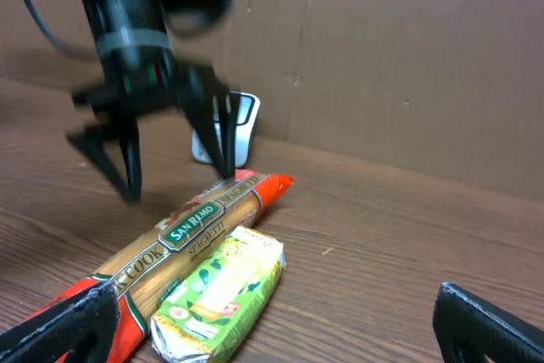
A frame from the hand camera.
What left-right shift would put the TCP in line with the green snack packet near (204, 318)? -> left: 0.053 meters
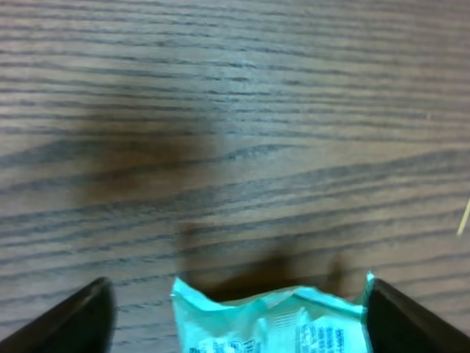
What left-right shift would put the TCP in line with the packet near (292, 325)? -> right: 0.018 meters
